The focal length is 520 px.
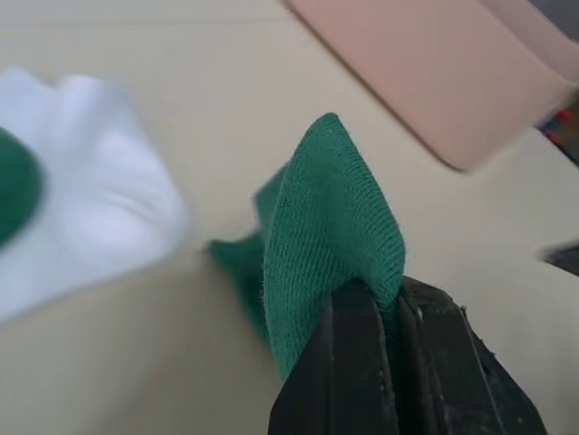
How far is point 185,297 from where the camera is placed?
191mm

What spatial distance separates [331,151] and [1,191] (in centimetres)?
12.3

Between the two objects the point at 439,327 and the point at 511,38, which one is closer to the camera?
the point at 439,327

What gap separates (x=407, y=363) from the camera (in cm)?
6.8

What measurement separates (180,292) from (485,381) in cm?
14.5

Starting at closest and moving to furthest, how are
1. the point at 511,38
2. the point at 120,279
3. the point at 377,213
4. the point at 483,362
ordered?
1. the point at 483,362
2. the point at 377,213
3. the point at 120,279
4. the point at 511,38

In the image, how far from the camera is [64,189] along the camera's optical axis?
19.2 centimetres

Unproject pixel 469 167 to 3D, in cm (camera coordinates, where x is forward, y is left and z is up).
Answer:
(37.2, -13.2, 3.7)

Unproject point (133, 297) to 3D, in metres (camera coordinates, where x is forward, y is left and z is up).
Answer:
(0.182, 0.053, -0.028)

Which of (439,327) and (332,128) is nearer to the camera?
(439,327)

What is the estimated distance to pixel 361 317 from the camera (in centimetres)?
7.2

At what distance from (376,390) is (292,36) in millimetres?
360

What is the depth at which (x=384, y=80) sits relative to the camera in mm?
382

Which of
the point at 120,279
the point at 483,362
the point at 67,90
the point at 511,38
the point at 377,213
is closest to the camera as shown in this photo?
the point at 483,362

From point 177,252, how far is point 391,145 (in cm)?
19.8

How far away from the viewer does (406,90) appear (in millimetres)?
374

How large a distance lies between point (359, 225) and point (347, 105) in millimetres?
277

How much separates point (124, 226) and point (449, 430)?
0.161 m

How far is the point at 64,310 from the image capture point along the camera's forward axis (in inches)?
6.60

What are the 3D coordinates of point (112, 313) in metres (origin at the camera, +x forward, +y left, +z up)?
(0.175, 0.058, -0.032)

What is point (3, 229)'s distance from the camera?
0.165 m

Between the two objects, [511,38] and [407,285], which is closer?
[407,285]

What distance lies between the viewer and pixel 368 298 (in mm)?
77
